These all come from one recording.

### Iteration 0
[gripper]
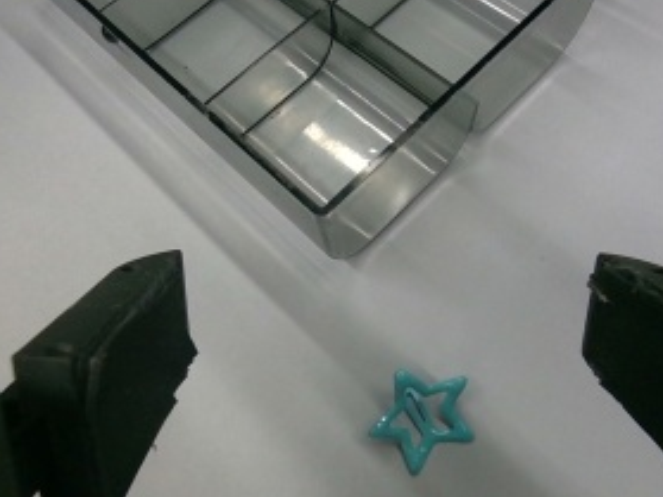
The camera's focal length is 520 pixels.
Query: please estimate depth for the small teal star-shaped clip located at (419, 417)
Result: 14.1 centimetres

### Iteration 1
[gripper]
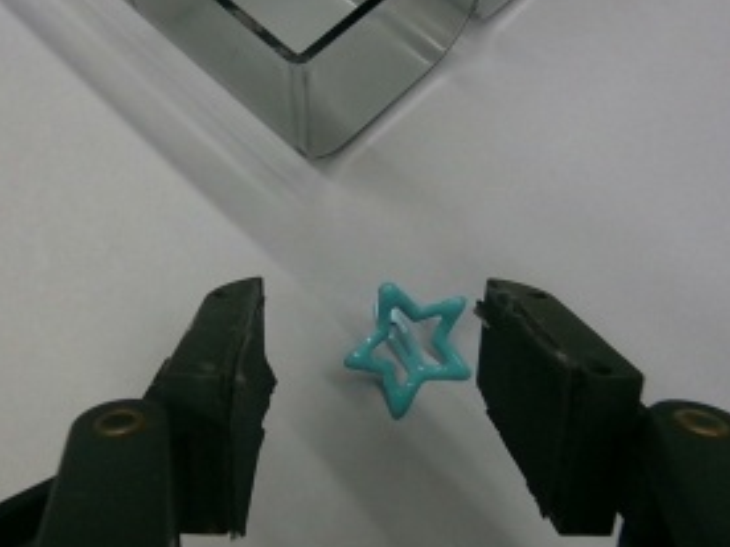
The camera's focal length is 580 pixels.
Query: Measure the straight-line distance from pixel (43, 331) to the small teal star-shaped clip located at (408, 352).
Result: 8.4 centimetres

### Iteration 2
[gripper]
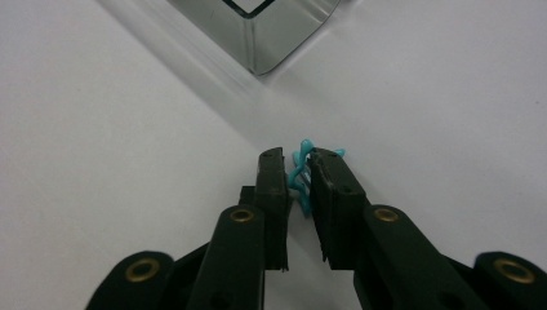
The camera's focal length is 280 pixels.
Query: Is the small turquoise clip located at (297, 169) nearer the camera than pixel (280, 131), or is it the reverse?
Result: The small turquoise clip located at (297, 169)
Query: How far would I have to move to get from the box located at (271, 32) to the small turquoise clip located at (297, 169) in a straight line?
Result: 5.0 centimetres
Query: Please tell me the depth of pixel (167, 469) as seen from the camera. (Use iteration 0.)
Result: 14.5 centimetres

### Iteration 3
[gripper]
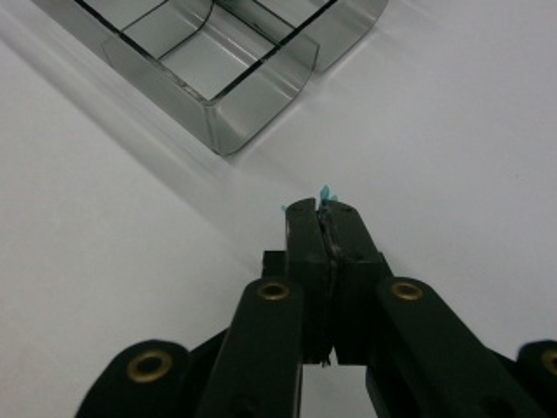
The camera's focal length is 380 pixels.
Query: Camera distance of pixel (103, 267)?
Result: 14.2 centimetres
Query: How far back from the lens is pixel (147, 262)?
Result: 14.4 centimetres
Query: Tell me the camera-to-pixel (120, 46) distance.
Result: 13.1 centimetres
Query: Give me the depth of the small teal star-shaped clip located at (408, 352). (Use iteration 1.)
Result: 13.0 centimetres
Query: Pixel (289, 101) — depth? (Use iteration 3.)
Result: 17.1 centimetres
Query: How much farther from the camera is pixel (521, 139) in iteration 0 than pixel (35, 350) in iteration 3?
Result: 4.2 centimetres
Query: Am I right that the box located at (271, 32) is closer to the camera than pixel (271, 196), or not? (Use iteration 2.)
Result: No
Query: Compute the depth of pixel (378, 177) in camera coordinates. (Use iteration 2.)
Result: 11.9 centimetres
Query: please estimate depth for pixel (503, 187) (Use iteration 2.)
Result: 12.0 centimetres
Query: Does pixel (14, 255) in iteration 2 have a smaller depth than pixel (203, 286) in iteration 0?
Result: Yes
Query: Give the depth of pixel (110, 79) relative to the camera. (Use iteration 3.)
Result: 17.4 centimetres
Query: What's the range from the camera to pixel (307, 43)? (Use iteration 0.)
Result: 19.4 centimetres
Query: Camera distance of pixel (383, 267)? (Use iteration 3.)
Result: 7.8 centimetres
